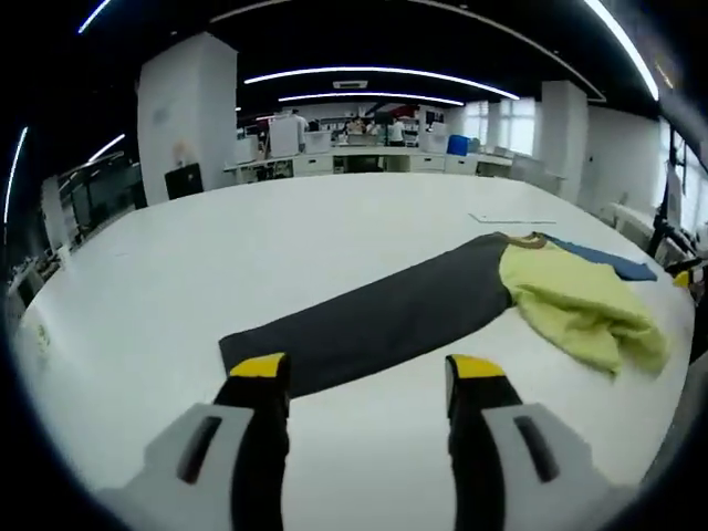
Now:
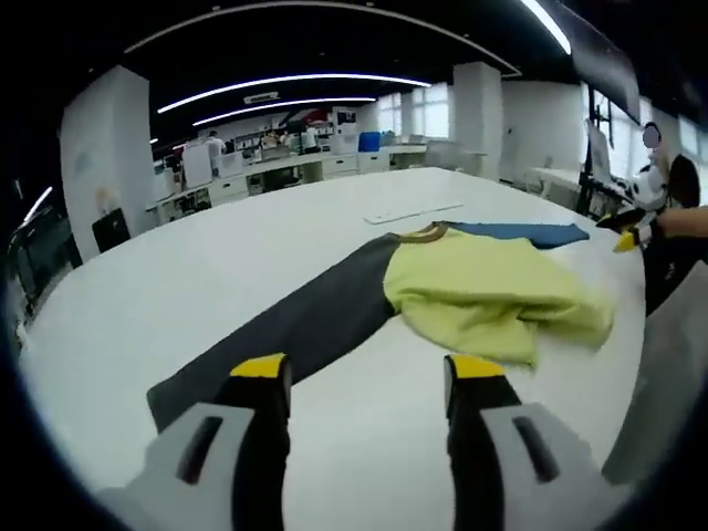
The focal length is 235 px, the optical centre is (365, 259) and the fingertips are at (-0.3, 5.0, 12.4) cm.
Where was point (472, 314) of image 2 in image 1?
[574, 319]
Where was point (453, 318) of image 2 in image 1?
[559, 318]
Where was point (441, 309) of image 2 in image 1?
[549, 309]
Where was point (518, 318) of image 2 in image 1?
[607, 330]
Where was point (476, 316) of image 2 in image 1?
[576, 322]
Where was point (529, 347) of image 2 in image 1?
[616, 357]
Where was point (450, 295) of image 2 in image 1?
[559, 298]
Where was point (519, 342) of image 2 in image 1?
[609, 351]
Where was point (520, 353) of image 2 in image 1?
[609, 361]
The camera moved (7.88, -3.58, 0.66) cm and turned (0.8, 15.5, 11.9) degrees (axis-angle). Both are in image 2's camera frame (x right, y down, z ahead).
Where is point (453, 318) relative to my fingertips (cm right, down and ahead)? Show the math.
Match in image 1: (559, 318)
Lens distortion: significant, but it mostly cancels in the depth
Corrected for the turn = (559, 318) rotated by (-0.8, -15.5, -11.9) degrees = (477, 283)
Shift in y = 283 - 318 = -35 px
Pixels from centre = 283 - 259 = 24 px
Depth = (focal length * move down - pixels from centre * move ahead) / shift = (235 * (-3.58) - 24 * 0.66) / (-35) = (-841.3 - 15.84) / (-35) = -857.14 / (-35) = 24.5 cm
Right of the camera ≈ 9.9 cm
Down from the camera ≈ 6.6 cm
From the fingertips = (right, down, depth) - fingertips = (9.9, 6.6, 24.5) - (-0.3, 5.0, 12.4) = (10.2, 1.6, 12.1) cm
Between the fingers? no
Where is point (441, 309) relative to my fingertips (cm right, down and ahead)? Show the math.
Match in image 1: (549, 309)
Lens distortion: significant, but it mostly cancels in the depth
Corrected for the turn = (549, 309) rotated by (-0.8, -15.5, -11.9) degrees = (469, 277)
Shift in y = 277 - 309 = -32 px
Pixels from centre = 277 - 259 = 18 px
Depth = (focal length * move down - pixels from centre * move ahead) / shift = (235 * (-3.58) - 18 * 0.66) / (-32) = (-841.3 - 11.88) / (-32) = -853.18 / (-32) = 26.7 cm
Right of the camera ≈ 9.2 cm
Down from the camera ≈ 6.0 cm
From the fingertips = (right, down, depth) - fingertips = (9.2, 6.0, 26.7) - (-0.3, 5.0, 12.4) = (9.5, 1.0, 14.3) cm
Between the fingers? no
